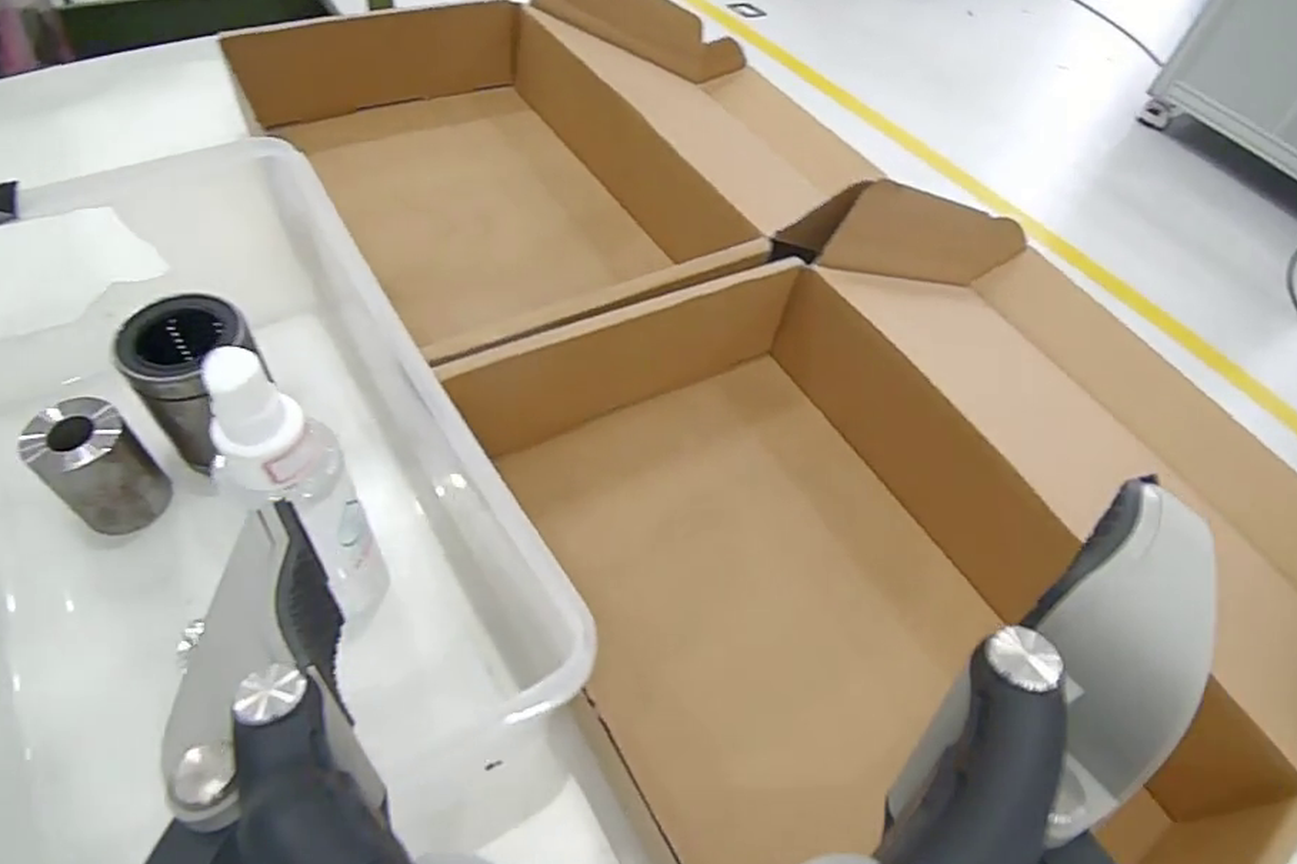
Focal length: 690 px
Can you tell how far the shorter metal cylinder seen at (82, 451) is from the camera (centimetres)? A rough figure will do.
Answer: 27 cm.
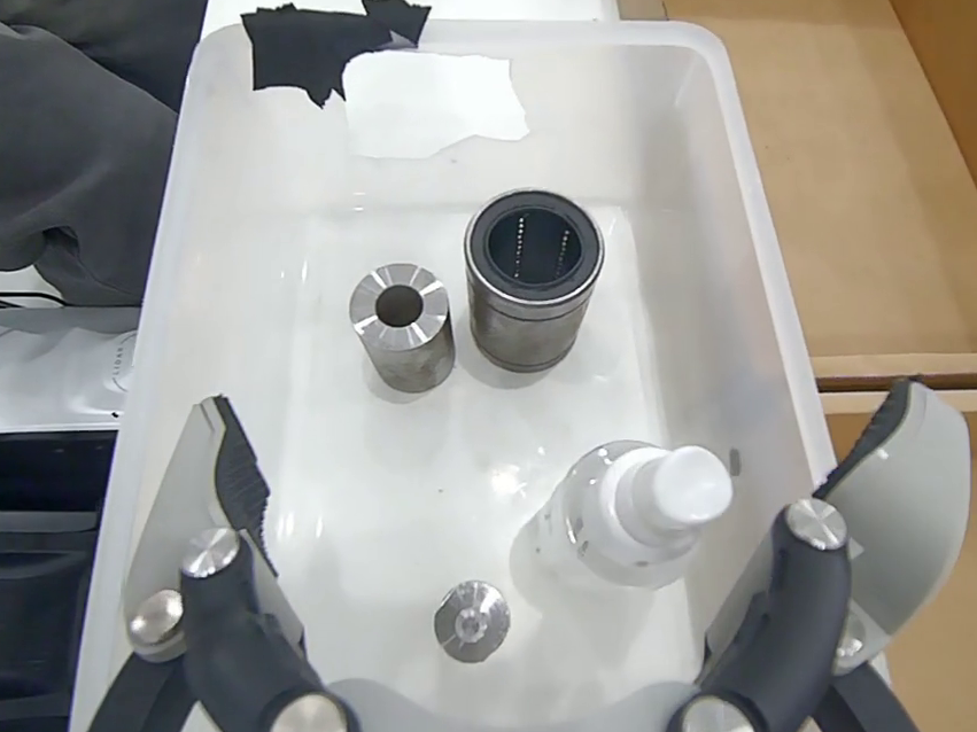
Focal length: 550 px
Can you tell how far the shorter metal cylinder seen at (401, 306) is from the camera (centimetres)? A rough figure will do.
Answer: 22 cm.
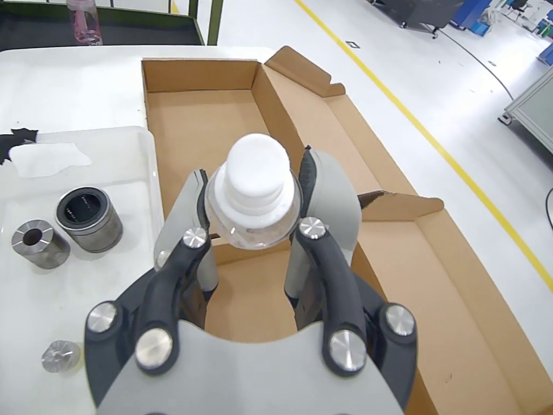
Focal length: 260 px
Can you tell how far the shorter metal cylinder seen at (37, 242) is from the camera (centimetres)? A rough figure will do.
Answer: 27 cm.
